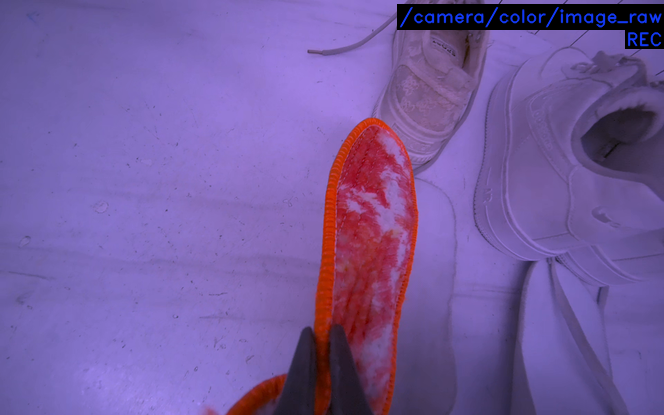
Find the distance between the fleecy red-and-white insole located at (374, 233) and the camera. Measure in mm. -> 143
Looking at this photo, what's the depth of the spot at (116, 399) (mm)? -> 146
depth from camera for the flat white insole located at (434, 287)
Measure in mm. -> 206
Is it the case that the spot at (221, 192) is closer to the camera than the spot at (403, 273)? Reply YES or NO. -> NO
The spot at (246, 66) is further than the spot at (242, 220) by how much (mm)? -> 61
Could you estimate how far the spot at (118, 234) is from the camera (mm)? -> 180
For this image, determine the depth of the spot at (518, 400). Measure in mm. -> 177
